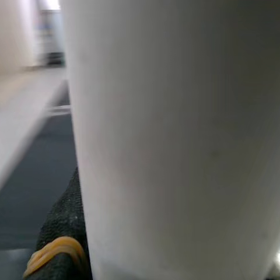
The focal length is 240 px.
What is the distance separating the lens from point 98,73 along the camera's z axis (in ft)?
0.146

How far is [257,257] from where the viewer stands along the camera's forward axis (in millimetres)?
60

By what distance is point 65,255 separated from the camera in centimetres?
5.9

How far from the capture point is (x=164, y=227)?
0.180ft

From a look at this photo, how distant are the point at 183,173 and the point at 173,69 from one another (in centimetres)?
2.1

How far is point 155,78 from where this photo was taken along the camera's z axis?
42 mm

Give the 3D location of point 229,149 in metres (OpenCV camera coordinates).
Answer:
(0.017, 0.002, 0.045)

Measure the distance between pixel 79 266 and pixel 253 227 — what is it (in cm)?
4.5

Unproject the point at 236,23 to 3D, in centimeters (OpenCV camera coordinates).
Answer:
(1.5, -1.8, 3.7)

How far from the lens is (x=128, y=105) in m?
0.045

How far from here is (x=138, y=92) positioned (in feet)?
0.142

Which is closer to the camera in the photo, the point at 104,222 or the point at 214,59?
the point at 214,59

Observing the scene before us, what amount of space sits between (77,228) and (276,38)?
61mm

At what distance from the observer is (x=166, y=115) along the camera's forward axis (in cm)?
4.4

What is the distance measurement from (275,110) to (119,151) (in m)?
0.030

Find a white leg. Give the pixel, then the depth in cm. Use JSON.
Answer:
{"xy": [184, 140], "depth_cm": 4.5}

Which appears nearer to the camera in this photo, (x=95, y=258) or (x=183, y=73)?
(x=183, y=73)
